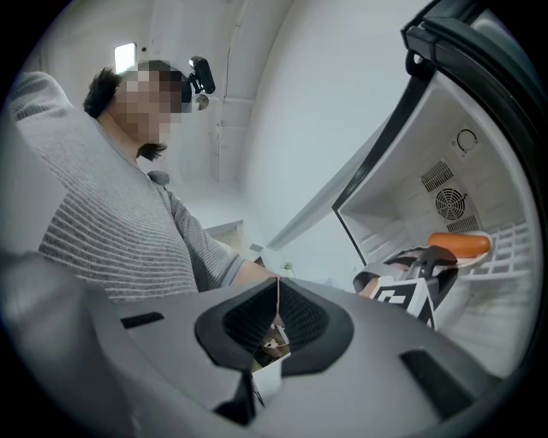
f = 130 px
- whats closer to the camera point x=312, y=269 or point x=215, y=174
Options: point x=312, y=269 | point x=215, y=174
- point x=312, y=269
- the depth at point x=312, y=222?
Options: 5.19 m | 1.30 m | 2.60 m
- 1.30 m
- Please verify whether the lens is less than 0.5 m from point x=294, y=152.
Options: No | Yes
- No
